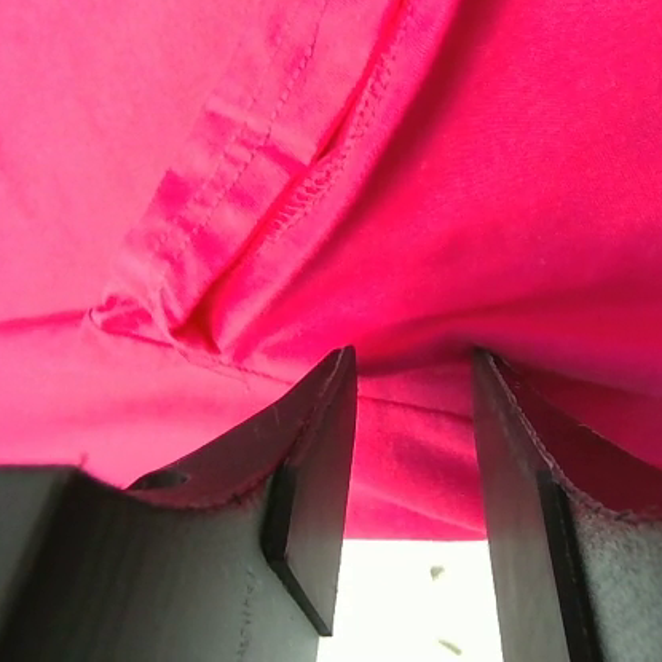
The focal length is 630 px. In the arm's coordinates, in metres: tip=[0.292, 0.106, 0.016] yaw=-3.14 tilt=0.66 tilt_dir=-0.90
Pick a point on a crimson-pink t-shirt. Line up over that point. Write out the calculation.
Crimson-pink t-shirt: pixel (592, 139)
Where the gripper would land: (414, 363)
Offset right in the image ≈ 0.035 m
Offset up in the image ≈ 0.054 m
Image right, in the arm's axes = (cos(yaw), sin(yaw)) = (cos(-3.14), sin(-3.14)) = (-1.000, -0.002)
Image up, in the arm's axes = (-sin(yaw), cos(yaw)) = (0.002, -1.000)
Move = offset right × image right + offset up × image up = 0.035 × (-1.000, -0.002) + 0.054 × (0.002, -1.000) = (-0.035, -0.054) m
Goal = tip + move = (0.292, 0.106) + (-0.035, -0.054) = (0.257, 0.052) m
Distance to move = √((-0.035)² + (-0.054)²) = 0.064 m
Lined up to begin with (within 0.02 m)? 0.064 ≥ 0.02, so no
